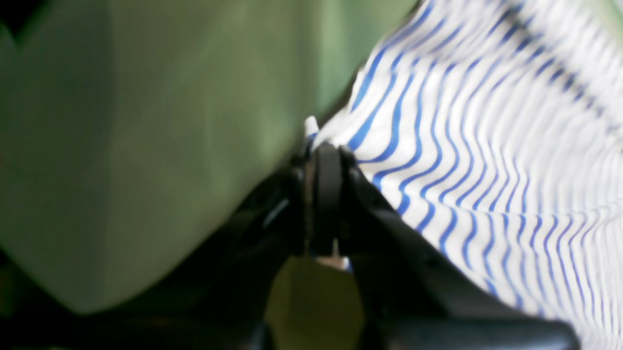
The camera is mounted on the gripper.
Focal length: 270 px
Let me know the depth of pixel <233, 131>. Roughly is fine.
Pixel <233, 131> is at a depth of 20 cm.

Can you tell me which is farther away, pixel <331, 61> or pixel <125, 153>?
Looking at pixel <331, 61> and pixel <125, 153>, the one further back is pixel <331, 61>.

Length of the straight line joining pixel <302, 263> and pixel <223, 177>? Roughly is fine.
The distance from pixel <302, 263> to pixel <223, 177> is 9 cm.

How far does pixel <153, 199> lie from the point of view of this shot? Roughly is fine.
Relative to the camera, pixel <153, 199> sits at a depth of 18 cm.

At what distance from the camera does pixel <302, 263> appear? Roughly is fine.
Seen from the camera, pixel <302, 263> lies at a depth of 19 cm.

Estimate the camera's range to pixel <223, 177>. Roughly is fine.
The z-distance from the camera to pixel <223, 177> is 19 cm.

In this picture, how far from the camera is pixel <153, 41>? Roughly is fine.
The camera is separated from pixel <153, 41> by 19 cm.

